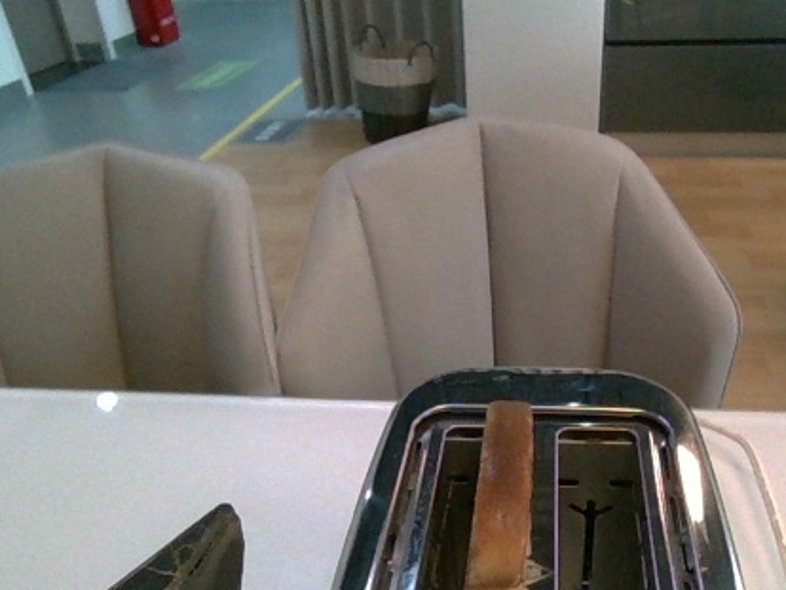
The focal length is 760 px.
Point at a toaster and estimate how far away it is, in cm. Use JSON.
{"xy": [638, 558], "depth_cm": 31.9}
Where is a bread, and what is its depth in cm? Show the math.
Location: (500, 537)
Endpoints: (469, 548), (524, 555)
Apparent size = sqrt((524 - 469)^2 + (555 - 548)^2) = 55 px
Real size: about 1.9 cm
Distance from the camera = focal length * real size / apparent size = 760 * 1.9 / 55 = 26.3 cm
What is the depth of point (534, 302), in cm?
88.9
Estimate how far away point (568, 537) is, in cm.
39.6
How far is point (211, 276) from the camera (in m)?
0.782
